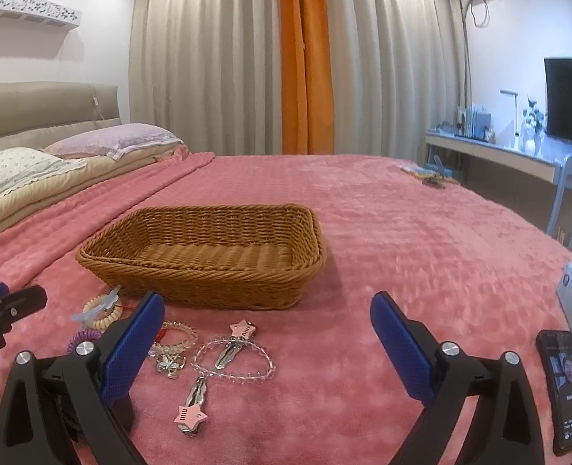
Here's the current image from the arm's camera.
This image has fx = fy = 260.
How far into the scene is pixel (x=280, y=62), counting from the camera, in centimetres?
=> Estimated at 168.3 cm.
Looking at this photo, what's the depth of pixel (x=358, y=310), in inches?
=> The camera is 9.8 in from pixel (x=358, y=310).
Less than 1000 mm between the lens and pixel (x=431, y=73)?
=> No.
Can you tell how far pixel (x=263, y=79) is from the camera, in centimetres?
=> About 173.1 cm from the camera.
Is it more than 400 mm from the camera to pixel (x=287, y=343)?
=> No.
